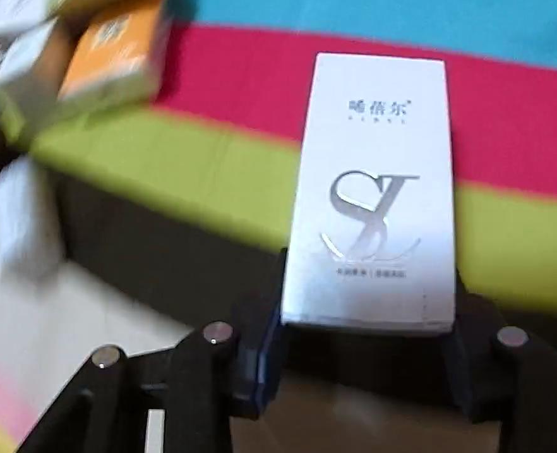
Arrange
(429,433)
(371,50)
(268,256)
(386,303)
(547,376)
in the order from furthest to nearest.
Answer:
(371,50) → (268,256) → (429,433) → (386,303) → (547,376)

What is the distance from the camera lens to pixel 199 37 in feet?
0.64

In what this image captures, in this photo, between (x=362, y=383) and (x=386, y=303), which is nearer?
(x=386, y=303)

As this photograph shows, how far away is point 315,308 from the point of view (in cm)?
9.1

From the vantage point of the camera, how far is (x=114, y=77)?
16.2 cm

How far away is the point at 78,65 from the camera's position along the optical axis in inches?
6.66

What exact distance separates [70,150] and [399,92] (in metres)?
0.17

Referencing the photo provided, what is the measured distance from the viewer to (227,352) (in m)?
0.08

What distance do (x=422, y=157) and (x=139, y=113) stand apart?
148 mm

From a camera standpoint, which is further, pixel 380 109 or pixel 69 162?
pixel 69 162

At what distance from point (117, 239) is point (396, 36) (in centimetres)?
16.0

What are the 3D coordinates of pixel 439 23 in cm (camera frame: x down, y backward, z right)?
(-9.8, -15.6, 7.5)

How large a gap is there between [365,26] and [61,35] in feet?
0.54

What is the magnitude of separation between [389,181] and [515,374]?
0.186 ft

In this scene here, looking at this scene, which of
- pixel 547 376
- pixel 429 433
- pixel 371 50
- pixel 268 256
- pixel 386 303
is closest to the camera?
pixel 547 376

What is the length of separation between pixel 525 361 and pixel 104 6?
233mm

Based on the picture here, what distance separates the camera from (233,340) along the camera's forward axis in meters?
0.08

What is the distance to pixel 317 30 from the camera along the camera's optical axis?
17.7 cm

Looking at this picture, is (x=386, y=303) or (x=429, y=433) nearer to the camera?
(x=386, y=303)

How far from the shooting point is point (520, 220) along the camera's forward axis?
13.0cm

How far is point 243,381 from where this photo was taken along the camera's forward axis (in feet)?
0.25

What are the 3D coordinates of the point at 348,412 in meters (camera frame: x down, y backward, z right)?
(0.063, -0.117, 0.020)

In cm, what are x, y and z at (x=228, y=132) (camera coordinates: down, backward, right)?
(-4.1, -17.2, -2.3)
